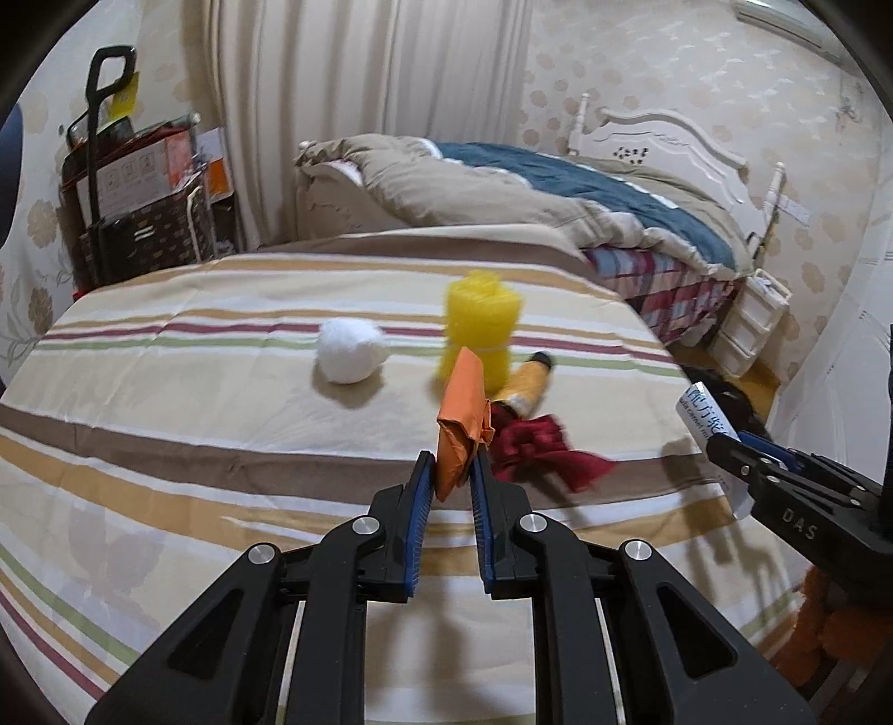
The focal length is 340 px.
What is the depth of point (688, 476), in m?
0.19
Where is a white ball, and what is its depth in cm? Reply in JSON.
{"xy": [351, 348], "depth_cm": 19.9}
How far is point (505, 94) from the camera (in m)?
1.78
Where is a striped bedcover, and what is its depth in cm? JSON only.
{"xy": [172, 429], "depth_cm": 17.1}
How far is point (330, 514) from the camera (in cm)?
15.5
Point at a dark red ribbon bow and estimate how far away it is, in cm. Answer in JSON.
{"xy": [522, 444], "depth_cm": 18.1}
